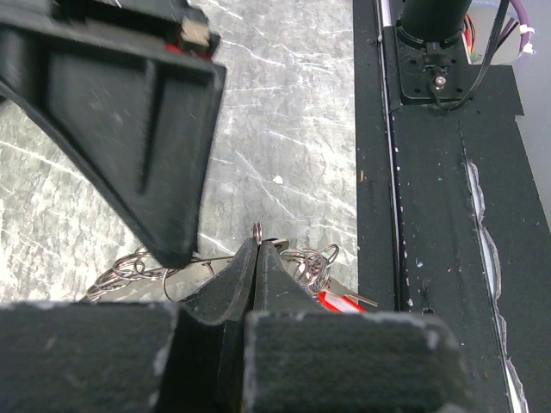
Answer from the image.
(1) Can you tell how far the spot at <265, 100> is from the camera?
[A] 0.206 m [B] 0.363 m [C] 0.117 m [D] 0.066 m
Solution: B
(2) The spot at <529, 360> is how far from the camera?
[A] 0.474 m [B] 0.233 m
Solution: B
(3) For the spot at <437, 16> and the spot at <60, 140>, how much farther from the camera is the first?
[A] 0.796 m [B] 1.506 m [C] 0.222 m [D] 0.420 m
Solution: C
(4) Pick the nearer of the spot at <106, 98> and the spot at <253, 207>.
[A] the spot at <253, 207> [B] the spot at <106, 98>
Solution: B
